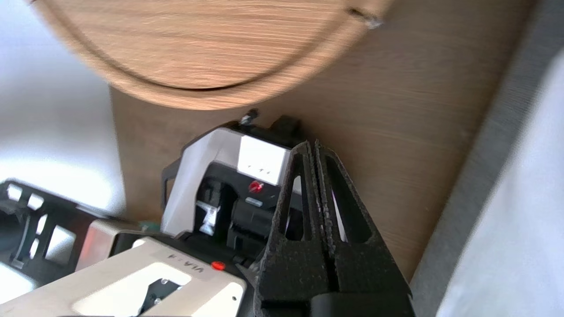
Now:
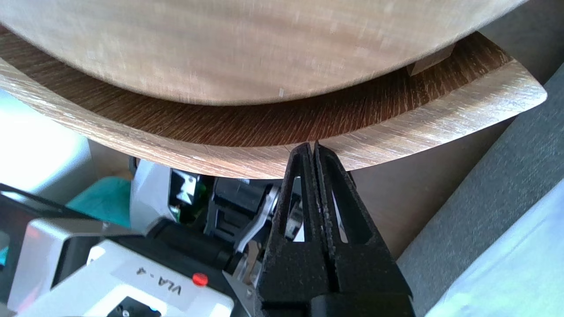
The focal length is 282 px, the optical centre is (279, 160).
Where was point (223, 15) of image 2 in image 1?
[223, 41]
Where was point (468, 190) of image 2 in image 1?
[456, 199]
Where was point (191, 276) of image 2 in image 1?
[211, 263]
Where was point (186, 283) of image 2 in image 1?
[206, 267]
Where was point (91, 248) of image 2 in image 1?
[135, 241]
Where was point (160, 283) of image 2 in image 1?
[186, 264]
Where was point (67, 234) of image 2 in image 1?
[117, 230]
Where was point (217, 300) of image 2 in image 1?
[232, 280]
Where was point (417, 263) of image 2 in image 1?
[424, 276]
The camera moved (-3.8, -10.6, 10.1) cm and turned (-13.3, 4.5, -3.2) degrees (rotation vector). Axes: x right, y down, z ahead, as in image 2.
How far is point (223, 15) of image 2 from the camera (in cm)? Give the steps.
Same point in image 1: (223, 41)
Lens distortion: small
Corrected for the turn = (223, 41) rotated by (13.3, -4.5, 3.2) degrees = (199, -54)
Parallax in y = -54 − 15 = -69 px
Pixels from centre = -54 − 160 = -214 px
Depth = (focal length × move down − pixels from centre × move ahead) ÷ parallax = (282 × (-10.6) − (-214) × 10.1) ÷ (-69) = (-2989.2 − (-2161.4)) ÷ (-69) = -827.8 ÷ (-69) = 12.0 cm
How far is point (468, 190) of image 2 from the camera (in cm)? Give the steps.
Same point in image 1: (456, 199)
Lens distortion: small
Corrected for the turn = (456, 199) rotated by (13.3, -4.5, 3.2) degrees = (425, 142)
Parallax in y = 142 − 190 = -48 px
Pixels from centre = 142 − 160 = -18 px
Depth = (focal length × move down − pixels from centre × move ahead) ÷ parallax = (282 × (-10.6) − (-18) × 10.1) ÷ (-48) = (-2989.2 − (-181.8)) ÷ (-48) = -2807.4 ÷ (-48) = 58.5 cm
